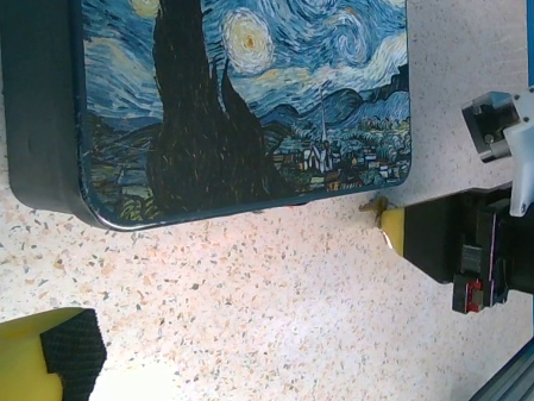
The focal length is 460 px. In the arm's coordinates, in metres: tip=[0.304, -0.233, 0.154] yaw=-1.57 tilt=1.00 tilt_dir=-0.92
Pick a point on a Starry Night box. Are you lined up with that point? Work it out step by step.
Starry Night box: at (206, 54)
Going straight down, the gripper lands at: (51, 262)
Error right in the image ≈ 0.018 m
Error up in the image ≈ 0.074 m
Image right, in the arm's axes = (cos(yaw), sin(yaw)) = (cos(-1.57), sin(-1.57)) = (0.001, -1.000)
Image up, in the arm's axes = (-sin(yaw), cos(yaw)) = (1.000, 0.001)
Move = error right * image right + error up * image up = 0.018 * (0.001, -1.000) + 0.074 * (1.000, 0.001) = (0.074, -0.018) m
Goal = tip + move = (0.304, -0.233) + (0.074, -0.018) = (0.378, -0.251) m
Length of the move = sqrt(0.074^2 + (-0.018)^2) = 0.076 m
Lined up (within 0.02 m)? 0.076 >= 0.02, so no
